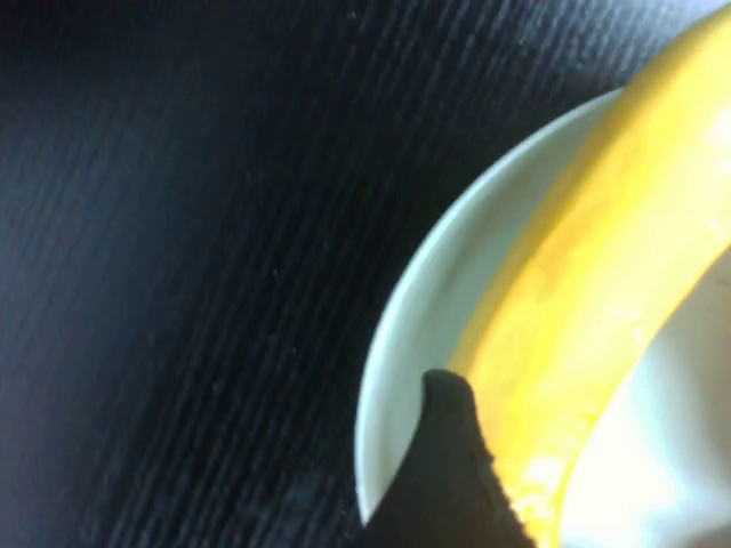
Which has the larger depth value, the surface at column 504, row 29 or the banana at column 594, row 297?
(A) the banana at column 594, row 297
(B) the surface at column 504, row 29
(B)
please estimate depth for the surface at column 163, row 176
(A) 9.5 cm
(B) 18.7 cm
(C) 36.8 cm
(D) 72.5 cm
(B)
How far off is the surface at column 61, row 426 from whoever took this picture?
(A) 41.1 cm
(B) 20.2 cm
(B)
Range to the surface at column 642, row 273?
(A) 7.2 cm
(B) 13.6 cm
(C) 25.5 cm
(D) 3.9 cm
(B)
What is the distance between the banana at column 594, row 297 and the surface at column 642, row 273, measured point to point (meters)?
0.010 m
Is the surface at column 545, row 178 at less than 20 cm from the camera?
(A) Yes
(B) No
(A)
